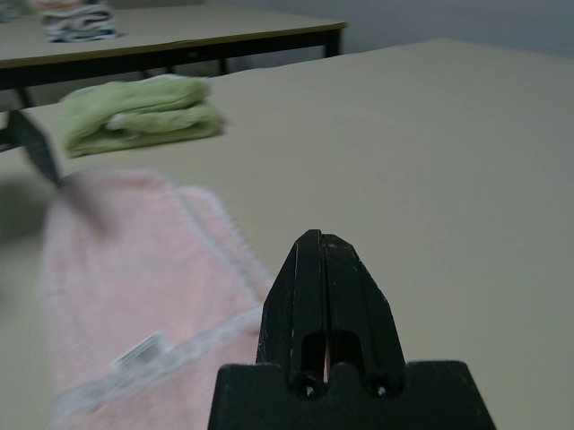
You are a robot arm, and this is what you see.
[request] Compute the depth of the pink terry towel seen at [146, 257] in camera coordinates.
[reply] About 23.6 cm.
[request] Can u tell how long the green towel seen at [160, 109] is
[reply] About 16.8 cm.
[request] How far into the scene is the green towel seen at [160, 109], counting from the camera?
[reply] About 43.1 cm.
